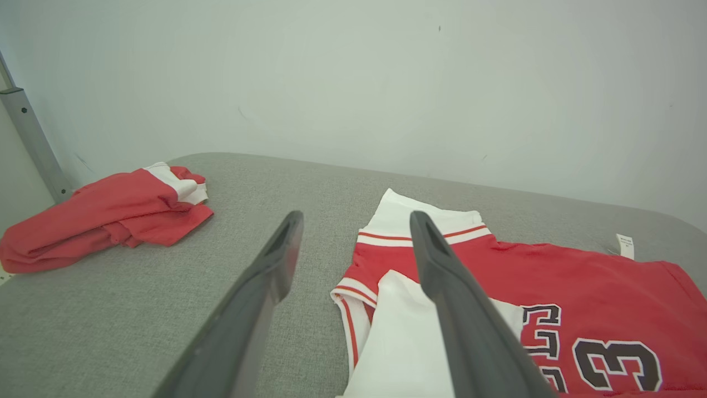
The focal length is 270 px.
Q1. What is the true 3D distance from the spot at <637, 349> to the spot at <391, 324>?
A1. They're about 0.227 meters apart.

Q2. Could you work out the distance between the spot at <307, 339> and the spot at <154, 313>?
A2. Looks like 0.125 meters.

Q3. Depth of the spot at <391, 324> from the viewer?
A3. Around 0.216 meters.

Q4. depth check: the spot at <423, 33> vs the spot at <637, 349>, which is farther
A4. The more distant is the spot at <423, 33>.

